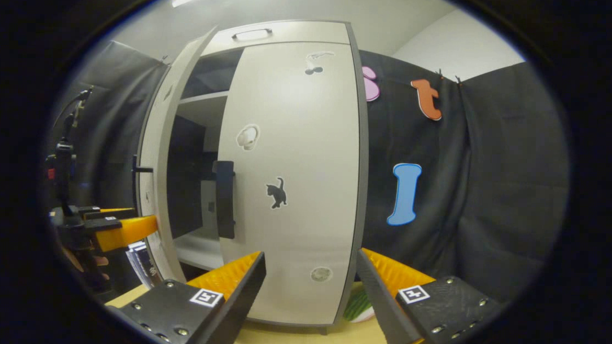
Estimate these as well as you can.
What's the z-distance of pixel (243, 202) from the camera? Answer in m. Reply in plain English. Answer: About 0.285 m from the camera.
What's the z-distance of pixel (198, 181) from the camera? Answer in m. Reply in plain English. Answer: About 0.594 m from the camera.
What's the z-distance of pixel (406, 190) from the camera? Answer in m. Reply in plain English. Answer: About 0.662 m from the camera.
